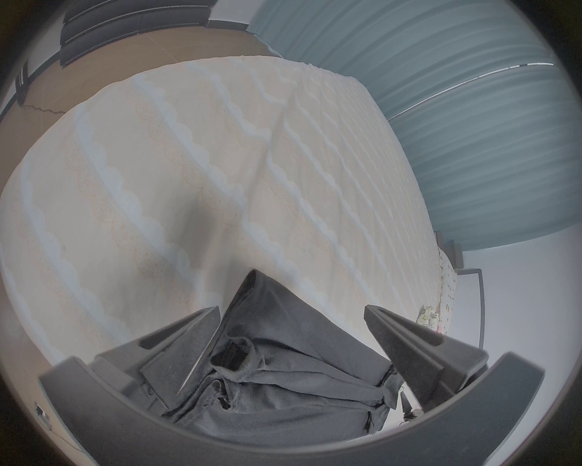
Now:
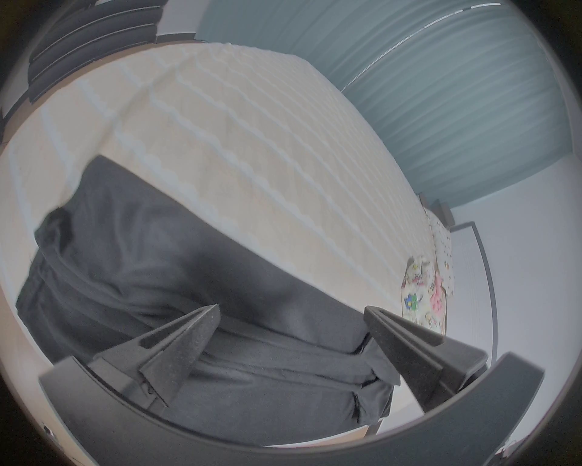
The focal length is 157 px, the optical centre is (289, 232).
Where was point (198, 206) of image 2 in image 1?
[326, 308]
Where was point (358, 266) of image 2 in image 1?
hidden
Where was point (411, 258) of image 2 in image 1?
[423, 308]
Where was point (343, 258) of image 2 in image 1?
hidden
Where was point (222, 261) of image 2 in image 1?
[336, 346]
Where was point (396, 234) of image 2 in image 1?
[417, 288]
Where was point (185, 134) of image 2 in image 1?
[313, 230]
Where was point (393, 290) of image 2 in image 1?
hidden
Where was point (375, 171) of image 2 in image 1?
[412, 227]
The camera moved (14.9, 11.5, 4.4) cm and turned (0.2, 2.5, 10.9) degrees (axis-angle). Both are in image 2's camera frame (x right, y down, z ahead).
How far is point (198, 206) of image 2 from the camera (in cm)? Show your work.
Match in image 1: (326, 308)
Lens distortion: too large to triangulate
Depth ≈ 14.6 cm
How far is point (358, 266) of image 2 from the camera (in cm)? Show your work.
Match in image 1: hidden, so can't triangulate
Depth ≈ 27.6 cm
